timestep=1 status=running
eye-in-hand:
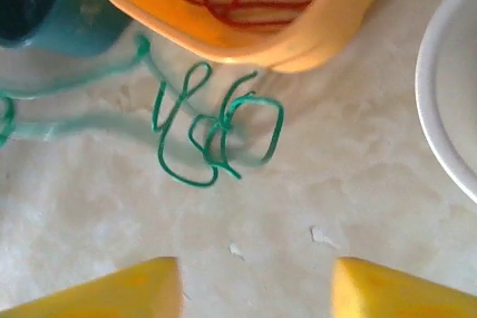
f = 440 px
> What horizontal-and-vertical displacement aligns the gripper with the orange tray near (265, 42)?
right 0.5 cm, up 1.9 cm
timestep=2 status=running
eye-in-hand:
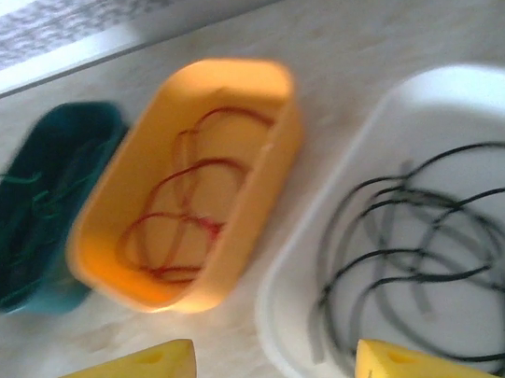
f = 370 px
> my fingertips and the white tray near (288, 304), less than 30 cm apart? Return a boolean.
true
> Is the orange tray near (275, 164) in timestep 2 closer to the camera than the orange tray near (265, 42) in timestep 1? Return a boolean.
false
